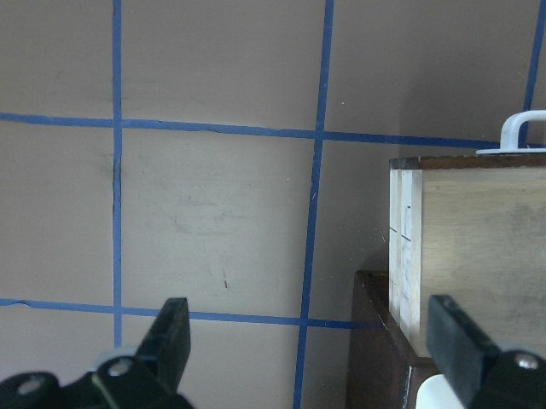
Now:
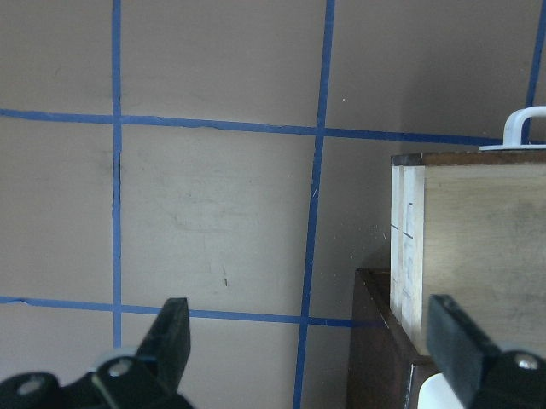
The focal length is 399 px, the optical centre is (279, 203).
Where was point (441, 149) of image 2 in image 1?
[439, 152]
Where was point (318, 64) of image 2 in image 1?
[317, 68]
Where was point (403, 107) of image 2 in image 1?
[402, 111]
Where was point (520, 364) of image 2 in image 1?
on the gripper
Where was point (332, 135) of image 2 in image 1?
[331, 138]
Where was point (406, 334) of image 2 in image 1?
[404, 336]
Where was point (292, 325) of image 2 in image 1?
[291, 327]
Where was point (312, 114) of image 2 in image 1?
[311, 118]
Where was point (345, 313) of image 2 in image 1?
[344, 315]
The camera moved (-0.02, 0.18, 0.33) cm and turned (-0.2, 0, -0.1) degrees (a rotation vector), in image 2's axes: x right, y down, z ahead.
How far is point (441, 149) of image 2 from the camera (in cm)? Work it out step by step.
Match in image 1: (439, 152)
Lens distortion: small
Corrected for the turn = (439, 152) rotated by (0.2, 0, 0.1) degrees = (439, 151)
Disparity in x = 439 - 441 = -2 px, too small to triangulate
Depth ≈ 46.6 cm
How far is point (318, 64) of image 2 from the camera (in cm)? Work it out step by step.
Match in image 1: (317, 68)
Lens distortion: small
Corrected for the turn = (317, 68) rotated by (0.2, 0, 0.1) degrees = (317, 67)
Disparity in y = 67 - 64 = 3 px, too small to triangulate
Depth ≈ 45.2 cm
